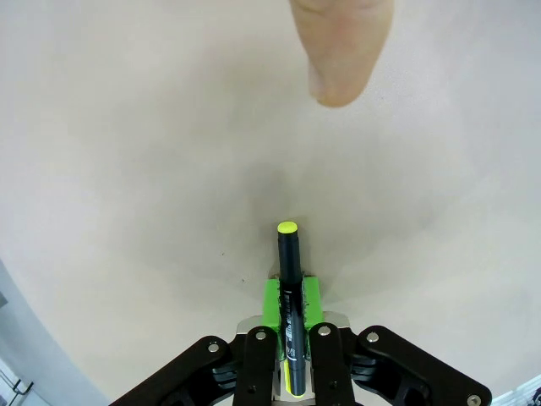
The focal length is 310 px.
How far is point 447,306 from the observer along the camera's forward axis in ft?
0.506

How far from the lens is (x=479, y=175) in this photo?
12.4 cm

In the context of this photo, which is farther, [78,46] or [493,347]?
[493,347]

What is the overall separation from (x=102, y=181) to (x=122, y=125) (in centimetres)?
3.3

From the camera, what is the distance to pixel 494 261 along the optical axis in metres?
0.140

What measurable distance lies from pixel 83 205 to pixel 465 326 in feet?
0.808

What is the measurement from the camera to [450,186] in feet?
0.420

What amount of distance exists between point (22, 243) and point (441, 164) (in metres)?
0.269

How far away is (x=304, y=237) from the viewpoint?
14.5cm

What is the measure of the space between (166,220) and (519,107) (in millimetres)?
189

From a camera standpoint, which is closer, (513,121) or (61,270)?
(513,121)

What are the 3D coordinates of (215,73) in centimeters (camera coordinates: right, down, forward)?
(-2.3, -5.6, 12.0)

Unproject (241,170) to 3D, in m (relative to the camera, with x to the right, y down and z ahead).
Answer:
(-0.013, -0.016, 0.136)

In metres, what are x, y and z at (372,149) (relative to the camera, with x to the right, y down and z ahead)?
(0.045, -0.025, 0.126)

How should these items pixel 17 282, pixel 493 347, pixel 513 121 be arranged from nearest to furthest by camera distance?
pixel 513 121, pixel 493 347, pixel 17 282

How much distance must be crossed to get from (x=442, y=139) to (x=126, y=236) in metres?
0.167

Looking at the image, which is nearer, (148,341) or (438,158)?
(438,158)

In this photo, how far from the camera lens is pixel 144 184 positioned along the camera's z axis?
0.470 feet

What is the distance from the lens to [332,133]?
0.126 meters

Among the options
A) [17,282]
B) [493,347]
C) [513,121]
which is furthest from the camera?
[17,282]

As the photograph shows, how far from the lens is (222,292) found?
0.163 meters

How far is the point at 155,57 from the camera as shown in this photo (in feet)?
0.392

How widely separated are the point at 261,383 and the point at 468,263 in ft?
0.423
